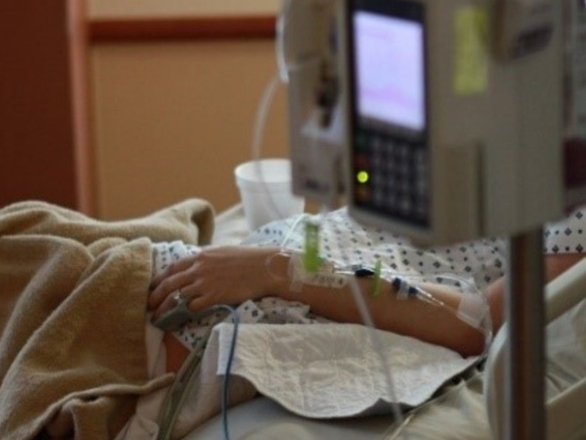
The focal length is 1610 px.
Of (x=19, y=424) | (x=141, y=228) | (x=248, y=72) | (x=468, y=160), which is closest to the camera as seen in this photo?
(x=468, y=160)

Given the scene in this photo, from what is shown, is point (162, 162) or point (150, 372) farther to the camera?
point (162, 162)

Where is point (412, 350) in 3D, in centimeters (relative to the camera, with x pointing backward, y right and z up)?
(-220, 16, -18)

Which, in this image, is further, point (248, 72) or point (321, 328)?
point (248, 72)

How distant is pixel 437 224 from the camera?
49.2 inches

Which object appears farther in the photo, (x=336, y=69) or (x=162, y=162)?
(x=162, y=162)

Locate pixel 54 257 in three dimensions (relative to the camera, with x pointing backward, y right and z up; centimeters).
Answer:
(-232, -34, -5)

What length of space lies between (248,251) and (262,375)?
258mm

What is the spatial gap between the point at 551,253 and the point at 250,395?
469 millimetres

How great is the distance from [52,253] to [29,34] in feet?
5.93

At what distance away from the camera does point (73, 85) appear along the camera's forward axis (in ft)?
13.5

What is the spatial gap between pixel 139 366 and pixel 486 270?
0.55 meters

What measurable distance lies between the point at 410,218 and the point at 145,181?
325 centimetres

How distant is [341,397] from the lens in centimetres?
211

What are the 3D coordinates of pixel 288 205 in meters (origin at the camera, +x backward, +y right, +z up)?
(-2.89, -0.01, 0.03)

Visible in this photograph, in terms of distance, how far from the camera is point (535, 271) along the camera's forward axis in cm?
137

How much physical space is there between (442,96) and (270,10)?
312 centimetres

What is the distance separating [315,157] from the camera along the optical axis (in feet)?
4.50

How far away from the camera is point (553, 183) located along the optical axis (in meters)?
1.30

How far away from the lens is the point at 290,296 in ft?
7.54

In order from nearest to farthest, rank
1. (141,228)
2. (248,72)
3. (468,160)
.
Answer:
(468,160), (141,228), (248,72)

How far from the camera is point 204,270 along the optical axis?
7.56 feet

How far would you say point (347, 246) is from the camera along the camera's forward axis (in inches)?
97.5
